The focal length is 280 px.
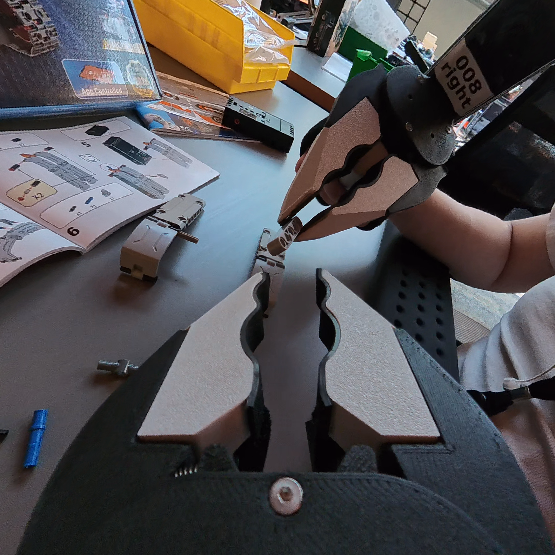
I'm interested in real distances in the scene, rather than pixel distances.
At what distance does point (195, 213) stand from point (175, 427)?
21.9 cm

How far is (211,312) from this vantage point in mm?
105

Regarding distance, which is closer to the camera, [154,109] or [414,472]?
[414,472]

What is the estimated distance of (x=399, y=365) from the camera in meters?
0.077

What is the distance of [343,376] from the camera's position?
0.075m

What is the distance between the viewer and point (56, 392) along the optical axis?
14.7cm

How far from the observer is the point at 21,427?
133 millimetres

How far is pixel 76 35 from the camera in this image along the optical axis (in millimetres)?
265

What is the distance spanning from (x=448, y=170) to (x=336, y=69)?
51.8cm

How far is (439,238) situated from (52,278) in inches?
14.68

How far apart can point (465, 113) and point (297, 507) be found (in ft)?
0.849

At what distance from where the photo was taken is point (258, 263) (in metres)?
0.225

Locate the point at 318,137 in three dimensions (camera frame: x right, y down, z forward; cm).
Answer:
(2.6, -8.2, 17.5)

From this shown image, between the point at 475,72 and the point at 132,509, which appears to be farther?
the point at 475,72

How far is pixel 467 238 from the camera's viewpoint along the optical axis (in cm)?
33.1

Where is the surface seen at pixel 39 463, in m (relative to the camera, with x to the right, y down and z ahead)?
(-0.105, 0.083, 0.127)
